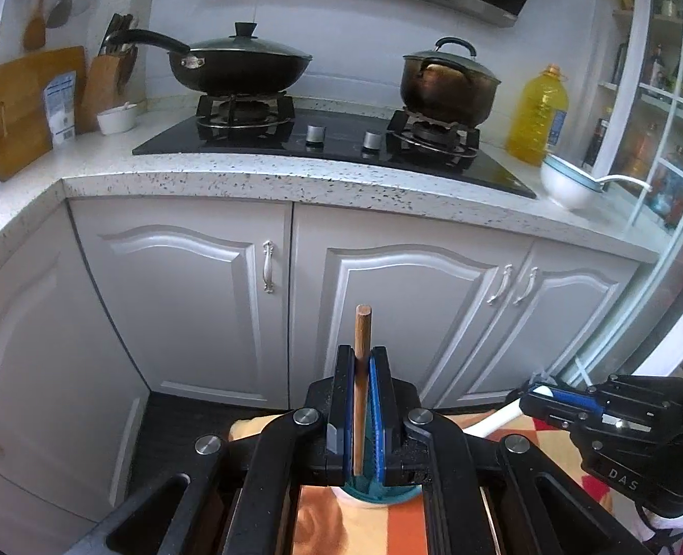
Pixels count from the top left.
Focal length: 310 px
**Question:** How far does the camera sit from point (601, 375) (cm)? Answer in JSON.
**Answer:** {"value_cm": 80.1}

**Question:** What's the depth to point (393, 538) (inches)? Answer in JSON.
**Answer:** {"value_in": 11.0}

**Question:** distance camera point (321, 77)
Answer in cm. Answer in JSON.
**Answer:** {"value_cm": 79.3}

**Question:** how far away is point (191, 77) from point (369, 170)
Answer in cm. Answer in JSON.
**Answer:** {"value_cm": 39.1}

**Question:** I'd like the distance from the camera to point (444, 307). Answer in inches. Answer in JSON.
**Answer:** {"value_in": 23.9}

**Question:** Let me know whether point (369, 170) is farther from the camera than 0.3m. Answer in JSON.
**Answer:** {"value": true}

